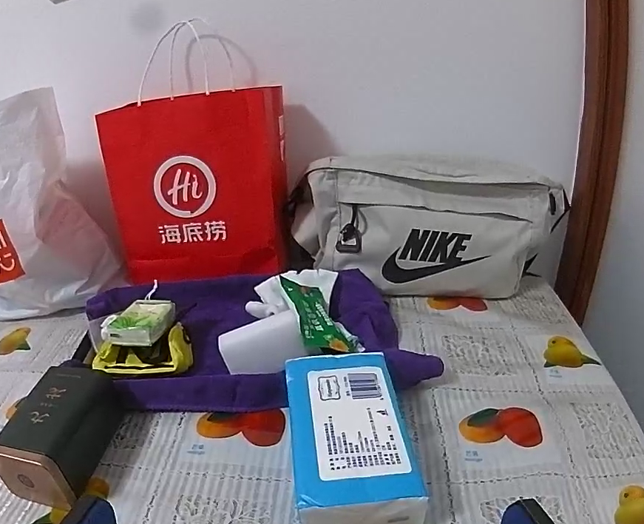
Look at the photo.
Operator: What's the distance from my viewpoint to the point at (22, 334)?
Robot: About 551 mm
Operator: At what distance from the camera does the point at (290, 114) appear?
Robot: About 660 mm
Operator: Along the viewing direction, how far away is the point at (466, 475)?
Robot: About 337 mm
